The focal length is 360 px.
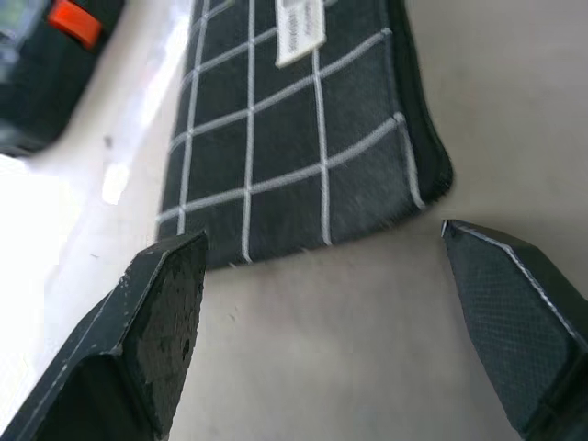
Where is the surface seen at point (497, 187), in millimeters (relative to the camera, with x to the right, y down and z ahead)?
(52, -8, 94)

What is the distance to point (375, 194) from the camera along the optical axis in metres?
0.098

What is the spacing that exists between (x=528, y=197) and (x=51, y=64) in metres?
0.379

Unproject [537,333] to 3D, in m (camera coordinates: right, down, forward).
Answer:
(0.042, 0.020, 0.062)

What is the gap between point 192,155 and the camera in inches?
6.22

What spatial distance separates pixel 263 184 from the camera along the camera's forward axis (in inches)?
5.00

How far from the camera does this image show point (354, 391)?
0.319ft

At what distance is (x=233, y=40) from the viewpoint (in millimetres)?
172

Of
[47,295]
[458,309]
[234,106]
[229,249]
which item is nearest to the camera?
[458,309]

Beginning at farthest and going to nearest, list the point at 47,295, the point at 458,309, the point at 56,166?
the point at 56,166 → the point at 47,295 → the point at 458,309

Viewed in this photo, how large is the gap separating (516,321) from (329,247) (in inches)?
2.29

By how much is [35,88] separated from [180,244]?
1.073 ft

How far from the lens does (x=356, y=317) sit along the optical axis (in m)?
0.104

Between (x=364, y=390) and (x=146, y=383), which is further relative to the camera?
(x=364, y=390)

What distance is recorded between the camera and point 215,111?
160 millimetres

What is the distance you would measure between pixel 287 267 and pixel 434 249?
47mm

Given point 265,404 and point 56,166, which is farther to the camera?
point 56,166

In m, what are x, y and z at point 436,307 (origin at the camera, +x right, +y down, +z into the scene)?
(0.037, 0.023, 0.094)

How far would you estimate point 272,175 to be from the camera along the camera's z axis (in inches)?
4.96

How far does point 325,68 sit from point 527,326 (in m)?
0.099

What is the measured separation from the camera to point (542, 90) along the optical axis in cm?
9.6

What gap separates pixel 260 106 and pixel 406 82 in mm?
61

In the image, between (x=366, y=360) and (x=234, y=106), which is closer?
(x=366, y=360)
